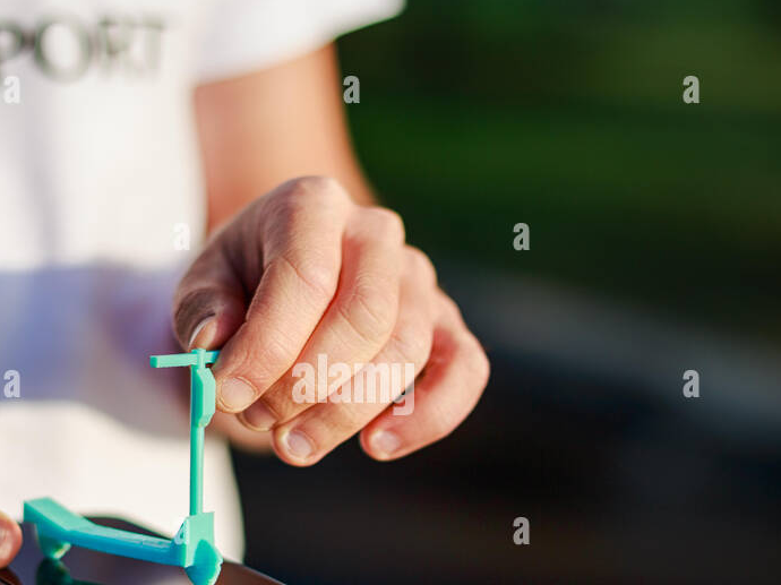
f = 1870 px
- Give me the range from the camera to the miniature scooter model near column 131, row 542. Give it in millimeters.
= 692
